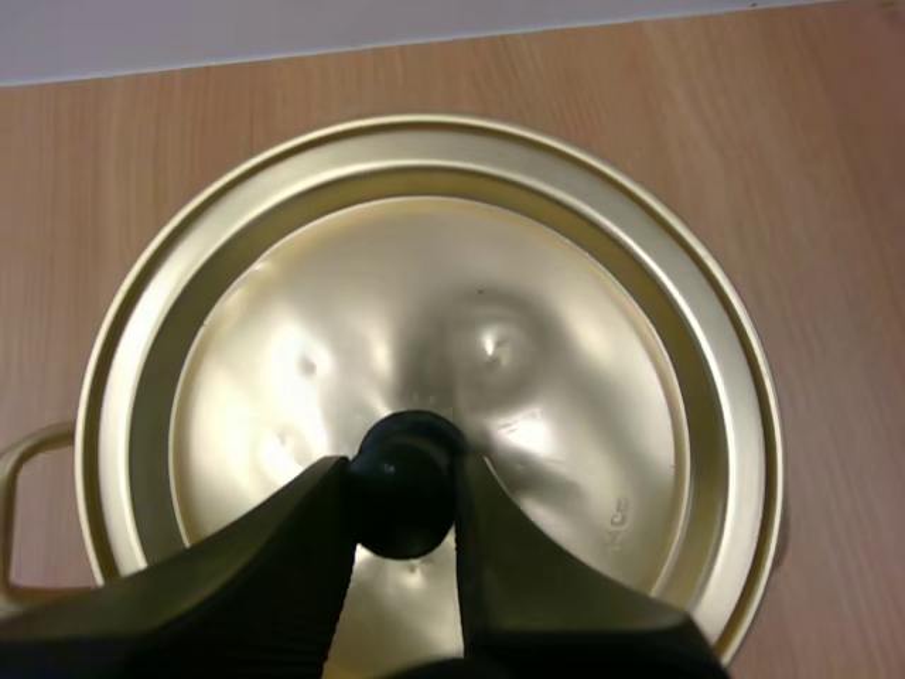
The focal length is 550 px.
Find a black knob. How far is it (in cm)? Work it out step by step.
Pixel: (406, 481)
Edge pixels: (390, 557), (414, 411)
Size in pixels = √((414 − 390)² + (557 − 411)²) = 148 px
True size ≈ 3.4 cm
Distance = focal length × true size ÷ size in pixels = 550 × 3.4 ÷ 148 = 12.6 cm
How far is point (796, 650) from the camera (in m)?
0.23
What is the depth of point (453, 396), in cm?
15.2
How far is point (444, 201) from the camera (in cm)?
15.7
